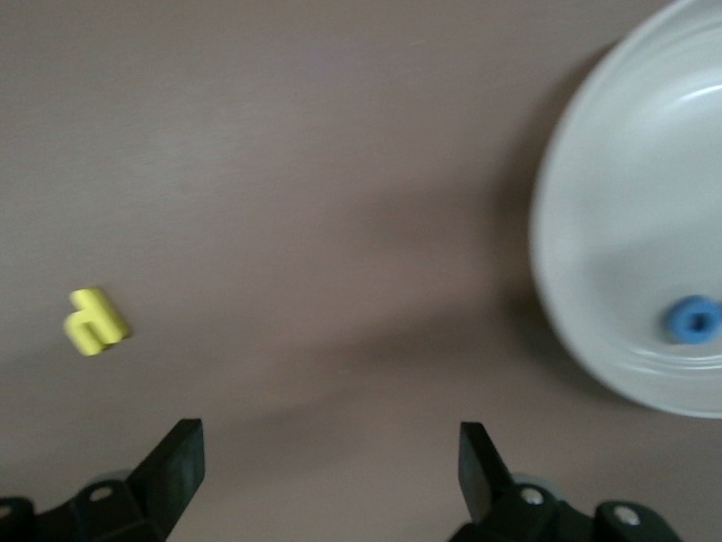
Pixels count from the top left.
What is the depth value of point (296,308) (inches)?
9.3
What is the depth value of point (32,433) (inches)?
10.2
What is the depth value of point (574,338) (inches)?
8.4
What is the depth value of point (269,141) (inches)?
8.5
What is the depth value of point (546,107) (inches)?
8.1
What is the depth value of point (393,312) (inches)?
9.2
